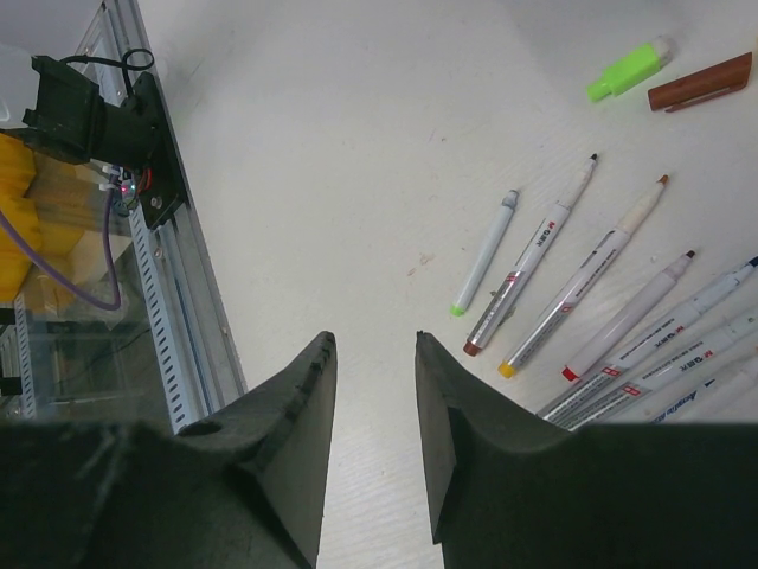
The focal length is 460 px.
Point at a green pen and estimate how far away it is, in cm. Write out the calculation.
Position in the image: (637, 65)
Edge pixels: (621, 58), (637, 83)
Size in pixels = sqrt((637 - 621)**2 + (83 - 58)**2) = 30 px
True size ~ 1.5 cm
Distance from the camera = focal length * true size / size in pixels = 460 * 1.5 / 30 = 23.0 cm
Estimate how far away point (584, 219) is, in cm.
25.1
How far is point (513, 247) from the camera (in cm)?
27.4
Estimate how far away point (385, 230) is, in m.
0.329
